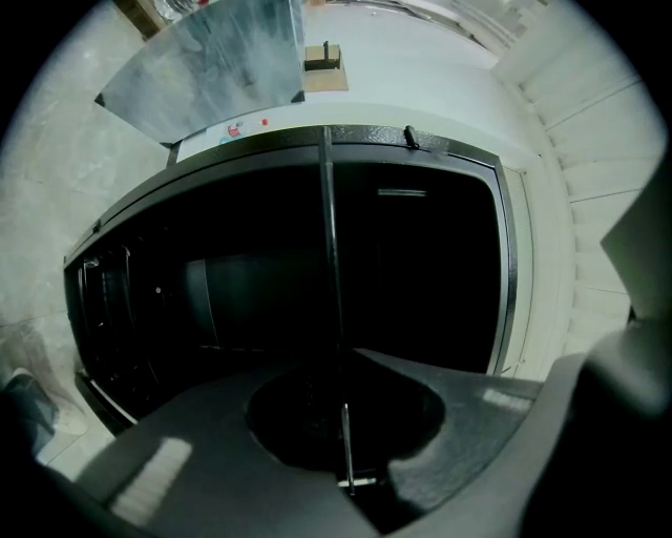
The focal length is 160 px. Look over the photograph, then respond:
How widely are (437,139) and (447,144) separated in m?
0.010

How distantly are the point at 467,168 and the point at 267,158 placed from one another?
154 mm

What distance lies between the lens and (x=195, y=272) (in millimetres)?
350

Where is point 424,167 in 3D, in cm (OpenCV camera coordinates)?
(6.4, -7.4, 9.5)

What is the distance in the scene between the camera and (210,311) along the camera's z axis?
364 millimetres

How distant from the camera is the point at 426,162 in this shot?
0.306ft

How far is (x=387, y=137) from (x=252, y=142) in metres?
0.096

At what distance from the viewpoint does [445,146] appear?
0.301 feet

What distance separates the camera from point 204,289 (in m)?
0.356

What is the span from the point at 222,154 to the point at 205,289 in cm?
40.9

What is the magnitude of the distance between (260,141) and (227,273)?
14.14 inches

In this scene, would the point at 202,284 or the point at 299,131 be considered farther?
the point at 202,284

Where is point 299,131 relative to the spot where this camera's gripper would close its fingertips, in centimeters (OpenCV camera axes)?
(-3.3, -14.7, -2.3)

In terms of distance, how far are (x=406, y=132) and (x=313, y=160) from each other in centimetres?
7.3

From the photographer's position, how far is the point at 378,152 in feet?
0.301

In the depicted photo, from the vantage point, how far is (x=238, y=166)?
89 millimetres

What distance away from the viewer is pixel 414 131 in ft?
0.293

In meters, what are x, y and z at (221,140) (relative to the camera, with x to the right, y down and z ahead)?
(-0.555, -0.618, 0.529)

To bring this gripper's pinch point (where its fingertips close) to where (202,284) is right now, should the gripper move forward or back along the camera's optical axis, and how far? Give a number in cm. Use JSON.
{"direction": "forward", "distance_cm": 24.5}

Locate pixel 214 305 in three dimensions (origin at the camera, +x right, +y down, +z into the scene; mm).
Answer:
(-331, 98, 361)

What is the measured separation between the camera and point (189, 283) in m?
0.354
